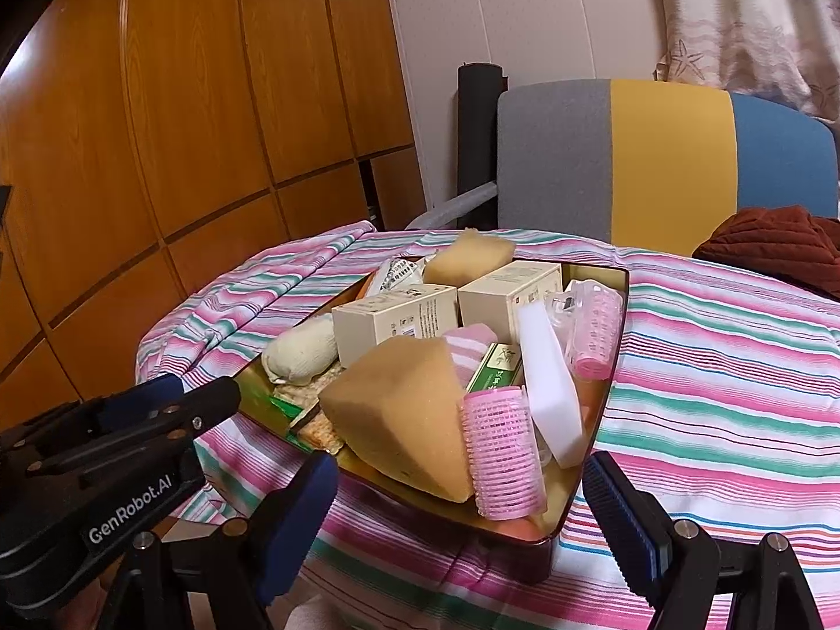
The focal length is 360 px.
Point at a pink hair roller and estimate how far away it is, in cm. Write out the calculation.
Position in the image: (504, 449)
Endpoints: (468, 460), (537, 448)
Size in the image = √((537 − 468)² + (460 − 448)²) = 70 px
Actual size ≈ 3.4 cm
Distance = focal length × actual size / size in the image = 360 × 3.4 / 70 = 17.5 cm
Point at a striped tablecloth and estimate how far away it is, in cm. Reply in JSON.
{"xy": [750, 388], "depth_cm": 22.6}
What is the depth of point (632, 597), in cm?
13.2
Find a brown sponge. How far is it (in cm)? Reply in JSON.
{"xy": [397, 405], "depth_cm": 15.6}
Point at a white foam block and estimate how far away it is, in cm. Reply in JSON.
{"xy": [547, 376], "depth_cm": 18.0}
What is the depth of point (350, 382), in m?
0.183
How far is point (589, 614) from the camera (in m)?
0.131
